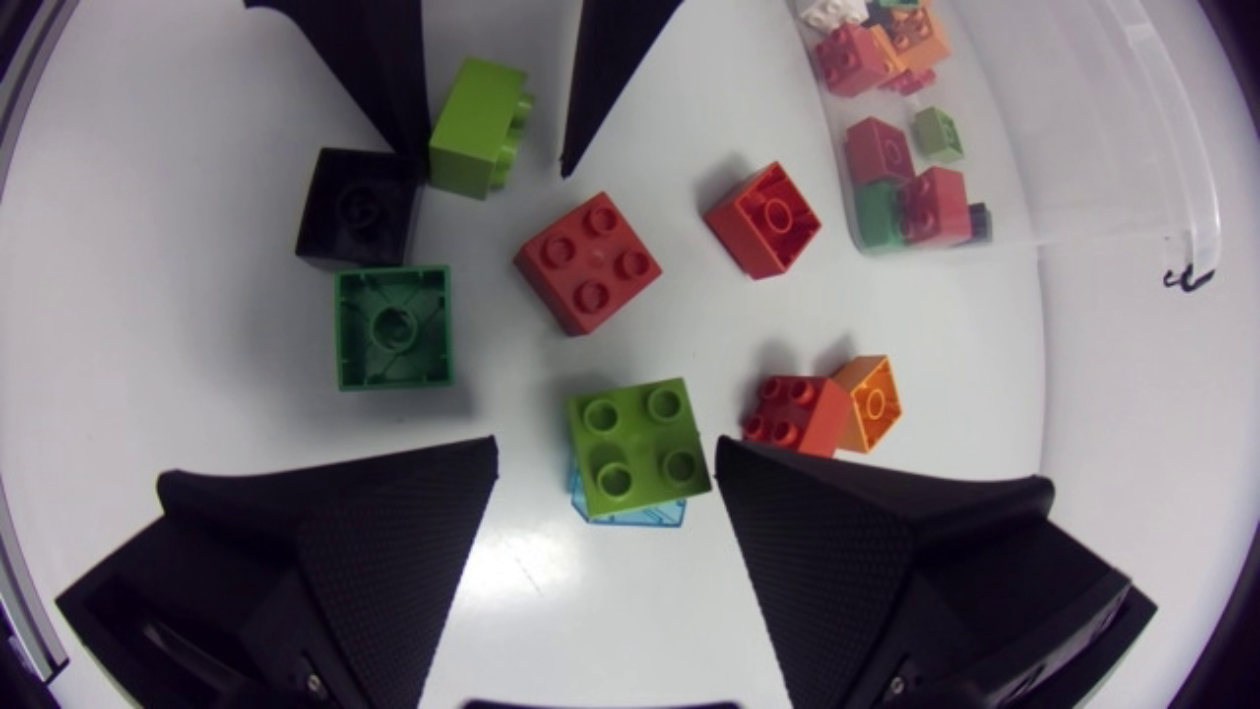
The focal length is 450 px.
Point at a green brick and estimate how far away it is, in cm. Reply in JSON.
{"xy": [640, 444], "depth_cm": 10.9}
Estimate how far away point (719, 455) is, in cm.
11.0
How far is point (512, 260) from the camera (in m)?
0.139
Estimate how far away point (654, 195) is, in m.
0.159
